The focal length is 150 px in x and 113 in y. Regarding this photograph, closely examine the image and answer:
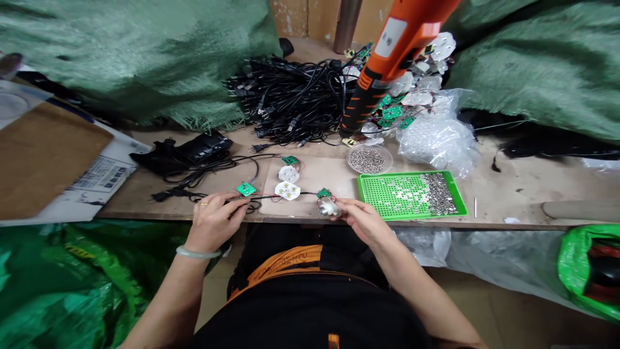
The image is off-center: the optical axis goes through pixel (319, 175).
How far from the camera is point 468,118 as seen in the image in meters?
0.425

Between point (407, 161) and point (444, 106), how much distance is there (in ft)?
0.609

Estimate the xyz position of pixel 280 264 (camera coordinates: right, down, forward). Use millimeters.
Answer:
(-87, 262, 341)

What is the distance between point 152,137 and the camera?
40.5 centimetres

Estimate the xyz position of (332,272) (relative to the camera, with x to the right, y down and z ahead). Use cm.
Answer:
(2.5, 24.0, 28.5)

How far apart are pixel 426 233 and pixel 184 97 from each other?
1039 mm

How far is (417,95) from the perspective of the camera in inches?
13.28

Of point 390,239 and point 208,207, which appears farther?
point 208,207

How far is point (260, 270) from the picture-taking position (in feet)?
1.132

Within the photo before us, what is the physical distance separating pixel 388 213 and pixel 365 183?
110 mm

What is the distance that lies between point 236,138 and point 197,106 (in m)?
0.117

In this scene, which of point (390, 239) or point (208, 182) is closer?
point (390, 239)

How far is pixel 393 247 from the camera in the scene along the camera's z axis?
0.261 m

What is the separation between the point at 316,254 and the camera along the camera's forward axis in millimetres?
352

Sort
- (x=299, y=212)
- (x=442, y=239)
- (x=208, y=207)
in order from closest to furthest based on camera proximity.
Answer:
(x=208, y=207) → (x=299, y=212) → (x=442, y=239)

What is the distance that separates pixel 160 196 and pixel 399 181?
0.589m

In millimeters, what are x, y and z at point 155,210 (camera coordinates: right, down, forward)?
(-383, 109, 360)

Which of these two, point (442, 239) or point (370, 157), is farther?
point (442, 239)

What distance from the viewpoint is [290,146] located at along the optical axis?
0.434 meters

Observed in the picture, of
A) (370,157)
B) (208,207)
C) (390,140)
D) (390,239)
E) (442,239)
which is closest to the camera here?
(390,239)

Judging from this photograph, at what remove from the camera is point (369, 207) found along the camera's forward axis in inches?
12.15

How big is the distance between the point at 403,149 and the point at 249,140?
0.418 m

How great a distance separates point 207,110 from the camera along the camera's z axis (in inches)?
14.42
